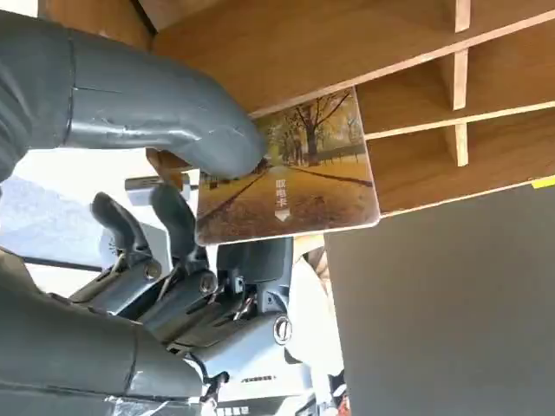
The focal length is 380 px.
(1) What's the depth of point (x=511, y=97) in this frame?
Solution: 12 centimetres
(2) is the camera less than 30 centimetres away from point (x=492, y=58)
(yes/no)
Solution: yes
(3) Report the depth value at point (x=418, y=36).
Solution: 11 centimetres
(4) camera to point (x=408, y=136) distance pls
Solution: 16 centimetres
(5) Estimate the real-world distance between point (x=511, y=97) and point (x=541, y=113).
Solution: 4 centimetres
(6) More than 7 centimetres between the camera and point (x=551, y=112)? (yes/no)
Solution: yes
